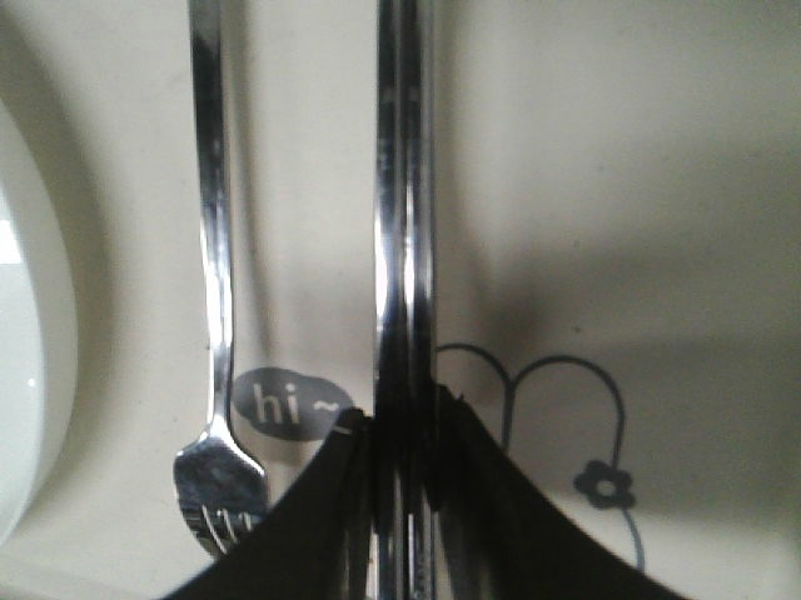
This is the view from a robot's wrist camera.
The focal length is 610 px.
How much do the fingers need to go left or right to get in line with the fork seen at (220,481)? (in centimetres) Something like 4.3 cm to the left.
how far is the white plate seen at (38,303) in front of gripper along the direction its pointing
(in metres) Something like 0.030 m.
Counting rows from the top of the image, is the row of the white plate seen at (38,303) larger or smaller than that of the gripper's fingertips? The row number is smaller for the white plate seen at (38,303).
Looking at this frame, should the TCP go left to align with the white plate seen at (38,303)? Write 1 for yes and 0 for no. 1
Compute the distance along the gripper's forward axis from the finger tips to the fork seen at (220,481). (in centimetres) About 1.8 cm, forward only.
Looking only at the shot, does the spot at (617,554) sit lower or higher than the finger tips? In the shot, the spot at (617,554) appears lower than the finger tips.
